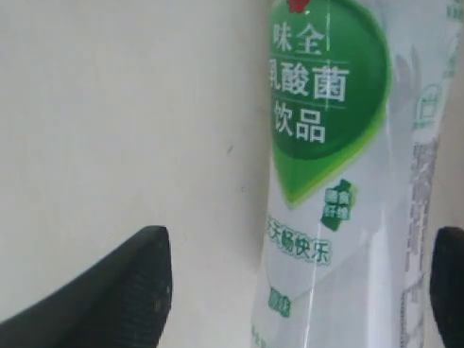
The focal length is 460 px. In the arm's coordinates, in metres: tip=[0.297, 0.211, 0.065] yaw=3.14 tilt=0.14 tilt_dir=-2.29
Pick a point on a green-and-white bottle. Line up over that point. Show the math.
Green-and-white bottle: at (350, 150)
Going straight down, the gripper lands at: (290, 213)
Offset right in the picture ≈ 0.017 m
Offset up in the picture ≈ 0.022 m
Picture right, in the arm's axes = (cos(yaw), sin(yaw)) = (cos(3.14), sin(3.14)) = (-1.000, 0.002)
Picture up, in the arm's axes = (-sin(yaw), cos(yaw)) = (-0.002, -1.000)
Move = offset right × picture right + offset up × picture up = 0.017 × (-1.000, 0.002) + 0.022 × (-0.002, -1.000) = (-0.017, -0.022) m
Target = tip + move = (0.297, 0.211) + (-0.017, -0.022) = (0.280, 0.189) m
Distance to move = √((-0.017)² + (-0.022)²) = 0.028 m
Lined up already (within 0.02 m)? 0.028 ≥ 0.02, so no
